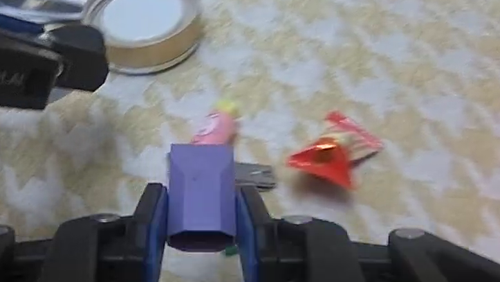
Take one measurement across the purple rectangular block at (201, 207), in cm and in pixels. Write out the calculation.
Real size ≈ 3.0 cm
Edge pixels: (201, 145), (201, 251)
Apparent size = 251 − 145 = 106 px
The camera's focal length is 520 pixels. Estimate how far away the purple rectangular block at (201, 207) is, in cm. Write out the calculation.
Distance = focal length × real size / apparent size = 520 × 3.0 / 106 = 14.7 cm
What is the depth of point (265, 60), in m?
0.321
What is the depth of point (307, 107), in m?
0.292
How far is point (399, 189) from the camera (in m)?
0.250
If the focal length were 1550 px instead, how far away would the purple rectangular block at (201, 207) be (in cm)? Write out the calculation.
Distance = focal length × real size / apparent size = 1550 × 3.0 / 106 = 43.9 cm
